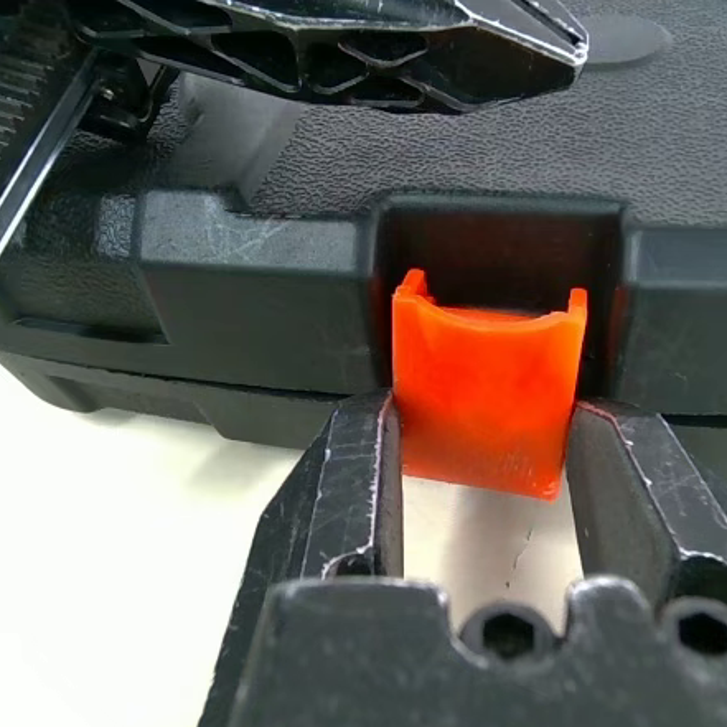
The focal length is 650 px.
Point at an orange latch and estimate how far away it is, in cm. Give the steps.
Position in the image: (482, 378)
Opposite edges: (394, 375), (574, 395)
Span in the image = sqrt((574 - 394)^2 + (395 - 375)^2) = 181 px
Actual span: about 2.8 cm
Distance from the camera = focal length * actual span / span in the image = 650 * 2.8 / 181 = 10.1 cm
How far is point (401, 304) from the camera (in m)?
0.10
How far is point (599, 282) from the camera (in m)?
0.10
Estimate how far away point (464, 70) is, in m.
0.10
